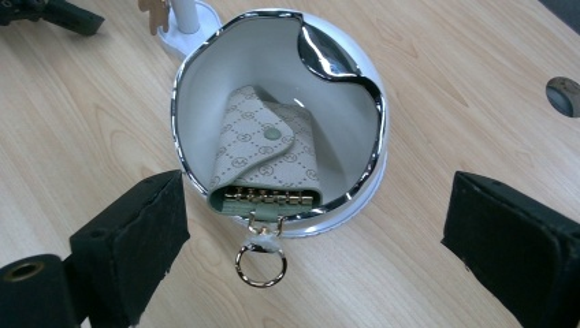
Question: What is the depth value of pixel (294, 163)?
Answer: around 17.6 centimeters

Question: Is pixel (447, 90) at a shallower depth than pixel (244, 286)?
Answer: no

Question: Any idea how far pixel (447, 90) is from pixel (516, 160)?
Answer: around 9.3 centimeters

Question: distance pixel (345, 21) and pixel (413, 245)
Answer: around 23.4 centimeters

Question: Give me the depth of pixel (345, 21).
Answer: around 31.4 centimeters

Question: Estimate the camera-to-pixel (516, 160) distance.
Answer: around 28.6 centimeters

